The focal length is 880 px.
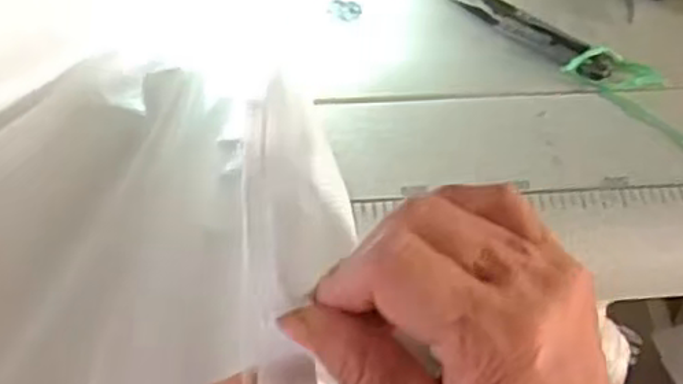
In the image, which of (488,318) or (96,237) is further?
(96,237)

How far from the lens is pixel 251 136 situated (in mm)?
333

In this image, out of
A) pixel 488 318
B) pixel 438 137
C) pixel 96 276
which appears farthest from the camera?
pixel 438 137

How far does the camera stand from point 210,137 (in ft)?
1.263

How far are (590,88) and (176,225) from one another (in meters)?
0.229

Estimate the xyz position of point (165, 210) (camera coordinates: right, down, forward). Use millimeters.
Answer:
(-70, 8, 354)

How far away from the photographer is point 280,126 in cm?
34.3

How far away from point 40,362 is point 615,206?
258mm

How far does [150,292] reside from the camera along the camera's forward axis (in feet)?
1.092

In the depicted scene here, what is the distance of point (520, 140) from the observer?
1.410 ft

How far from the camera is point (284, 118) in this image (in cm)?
34.8

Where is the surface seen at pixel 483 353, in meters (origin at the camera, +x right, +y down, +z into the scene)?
(0.036, 0.041, 0.218)

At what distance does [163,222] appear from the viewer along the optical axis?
0.351 metres

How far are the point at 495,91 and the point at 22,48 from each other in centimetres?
22.6

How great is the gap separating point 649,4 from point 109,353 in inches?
13.78

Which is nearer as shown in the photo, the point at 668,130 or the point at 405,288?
the point at 405,288

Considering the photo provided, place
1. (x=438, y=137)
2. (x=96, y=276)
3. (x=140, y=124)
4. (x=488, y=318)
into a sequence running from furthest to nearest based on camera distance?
(x=438, y=137)
(x=140, y=124)
(x=96, y=276)
(x=488, y=318)

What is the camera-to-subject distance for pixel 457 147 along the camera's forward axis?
430mm

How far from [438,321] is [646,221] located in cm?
21.7

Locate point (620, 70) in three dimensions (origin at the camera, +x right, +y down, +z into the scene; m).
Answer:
(0.147, -0.064, 0.455)

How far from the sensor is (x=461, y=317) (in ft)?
0.720

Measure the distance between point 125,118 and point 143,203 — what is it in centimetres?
4.9

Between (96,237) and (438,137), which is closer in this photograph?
(96,237)
